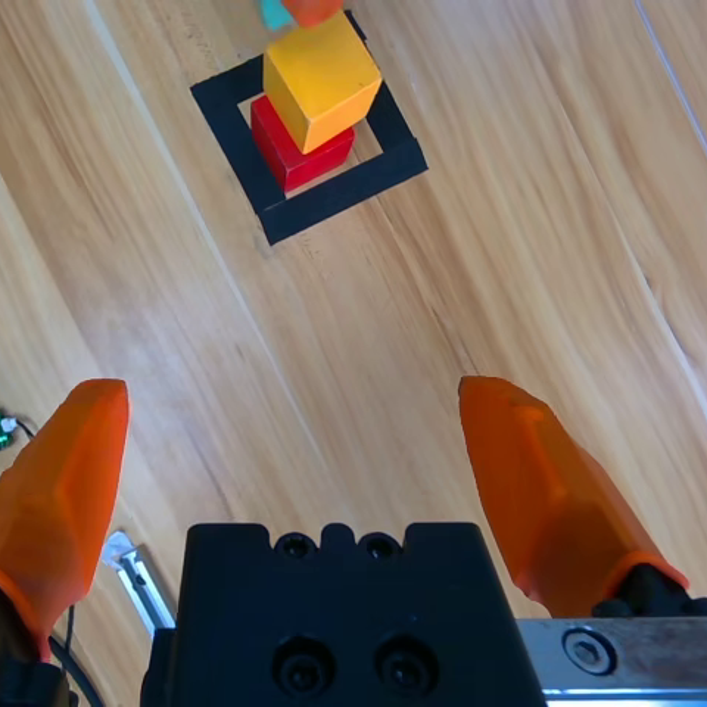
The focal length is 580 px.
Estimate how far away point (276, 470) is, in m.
0.335
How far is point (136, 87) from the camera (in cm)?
32.9
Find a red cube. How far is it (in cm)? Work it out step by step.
Position in the image: (293, 168)
Edge pixels: (254, 135), (338, 167)
Size in the image = √((338 - 254)² + (167 - 135)²) = 90 px
Physical size ≈ 5.0 cm
Depth = focal length · physical size / size in the image = 580 · 5.0 / 90 = 32.2 cm
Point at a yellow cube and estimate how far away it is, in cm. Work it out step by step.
Position in the image: (320, 69)
Edge pixels: (291, 31), (349, 125)
Size in the image = √((349 - 291)² + (125 - 31)²) = 110 px
Physical size ≈ 4.8 cm
Depth = focal length · physical size / size in the image = 580 · 4.8 / 110 = 25.3 cm
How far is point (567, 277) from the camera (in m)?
0.337
